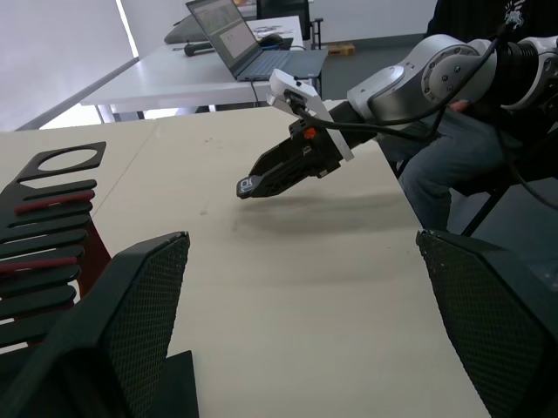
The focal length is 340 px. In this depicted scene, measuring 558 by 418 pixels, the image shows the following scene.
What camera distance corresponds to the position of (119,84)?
3.478 feet

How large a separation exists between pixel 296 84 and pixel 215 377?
256 mm

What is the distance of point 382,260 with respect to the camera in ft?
1.039

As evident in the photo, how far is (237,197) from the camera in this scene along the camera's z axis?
1.386ft

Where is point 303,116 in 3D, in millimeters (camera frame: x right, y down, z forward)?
(22, -85, 317)

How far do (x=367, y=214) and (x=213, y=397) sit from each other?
0.232 metres

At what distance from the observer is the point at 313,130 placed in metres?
0.339

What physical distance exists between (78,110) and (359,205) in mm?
975

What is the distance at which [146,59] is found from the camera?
4.318 feet

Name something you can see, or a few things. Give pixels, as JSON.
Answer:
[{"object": "seated person", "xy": [476, 138]}]

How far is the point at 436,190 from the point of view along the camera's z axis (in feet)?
3.065

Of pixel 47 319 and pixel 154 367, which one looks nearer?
pixel 154 367

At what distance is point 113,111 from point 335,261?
90.2 cm

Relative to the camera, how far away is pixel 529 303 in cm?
6.1

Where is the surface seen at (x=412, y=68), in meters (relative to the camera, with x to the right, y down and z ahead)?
(0.125, -0.132, 0.321)

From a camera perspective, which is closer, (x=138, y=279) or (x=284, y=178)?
(x=138, y=279)

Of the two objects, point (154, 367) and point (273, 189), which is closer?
point (154, 367)

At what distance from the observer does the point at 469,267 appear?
7.7 centimetres
